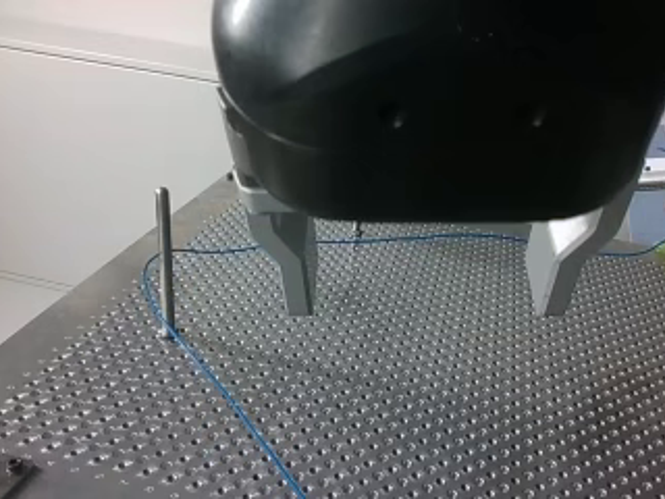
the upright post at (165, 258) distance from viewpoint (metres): 0.609
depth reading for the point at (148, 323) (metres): 0.664
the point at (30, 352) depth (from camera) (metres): 0.607
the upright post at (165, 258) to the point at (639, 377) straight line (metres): 0.500
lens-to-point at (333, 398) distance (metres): 0.581
